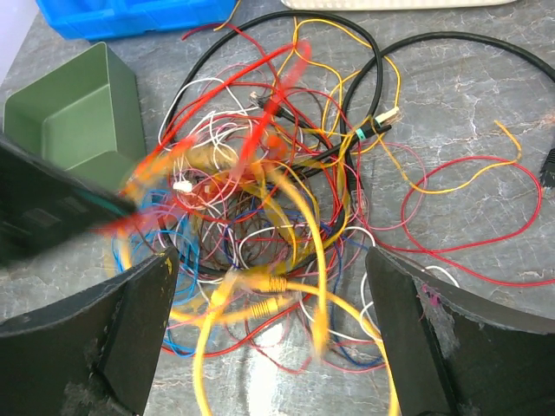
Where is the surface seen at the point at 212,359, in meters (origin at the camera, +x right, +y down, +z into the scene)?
(-0.062, 0.145, 0.324)

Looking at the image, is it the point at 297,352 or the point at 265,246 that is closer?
the point at 297,352

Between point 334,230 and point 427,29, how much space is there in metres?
0.248

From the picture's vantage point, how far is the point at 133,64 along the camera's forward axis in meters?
0.511

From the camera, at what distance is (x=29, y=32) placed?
0.652 m

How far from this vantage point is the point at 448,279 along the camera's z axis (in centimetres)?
28.2

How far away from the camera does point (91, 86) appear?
1.664ft

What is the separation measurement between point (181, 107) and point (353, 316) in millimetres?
335

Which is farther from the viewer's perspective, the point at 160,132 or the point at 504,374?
the point at 160,132

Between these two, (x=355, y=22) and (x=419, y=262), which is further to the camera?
(x=355, y=22)

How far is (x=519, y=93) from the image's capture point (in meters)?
0.311

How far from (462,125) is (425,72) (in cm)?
7.3

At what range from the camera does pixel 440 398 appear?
84 millimetres

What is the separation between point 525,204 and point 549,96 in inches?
4.18

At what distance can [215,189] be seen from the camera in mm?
362

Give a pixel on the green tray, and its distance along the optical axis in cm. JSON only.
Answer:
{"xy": [78, 121], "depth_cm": 50.8}

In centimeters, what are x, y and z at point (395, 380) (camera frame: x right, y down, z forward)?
(4.1, 5.9, 11.5)

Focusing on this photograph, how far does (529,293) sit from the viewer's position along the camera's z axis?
0.260 meters
